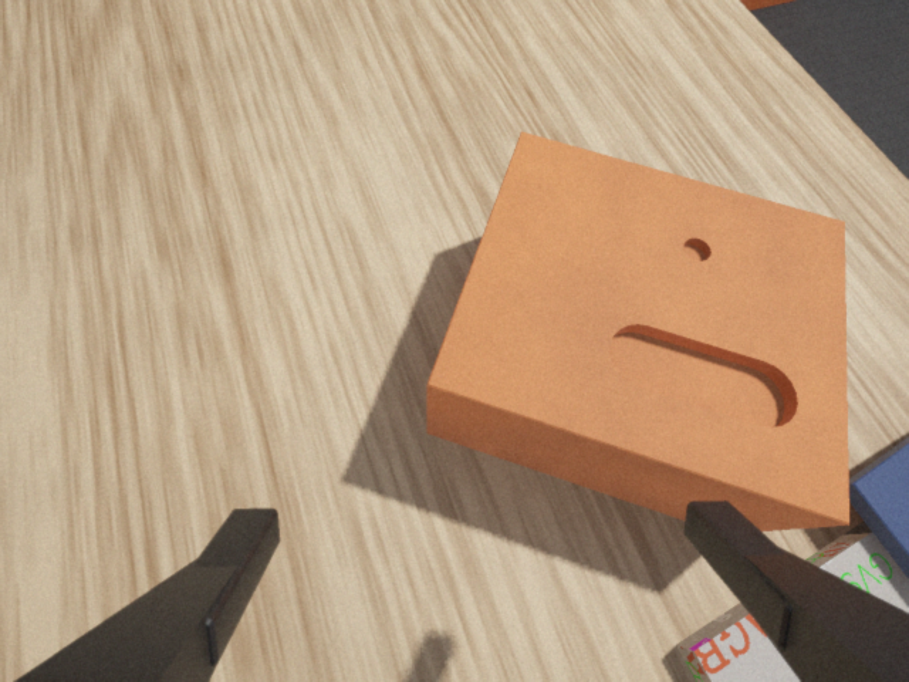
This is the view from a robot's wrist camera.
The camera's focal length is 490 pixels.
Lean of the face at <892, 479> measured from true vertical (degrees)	82 deg
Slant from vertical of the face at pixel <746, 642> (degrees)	90 deg
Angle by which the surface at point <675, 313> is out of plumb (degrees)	90 deg
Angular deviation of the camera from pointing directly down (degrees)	24 deg
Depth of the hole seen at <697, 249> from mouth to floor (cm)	0.4cm
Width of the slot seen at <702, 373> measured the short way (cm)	2.3cm
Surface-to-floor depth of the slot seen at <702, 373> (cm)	0.6cm
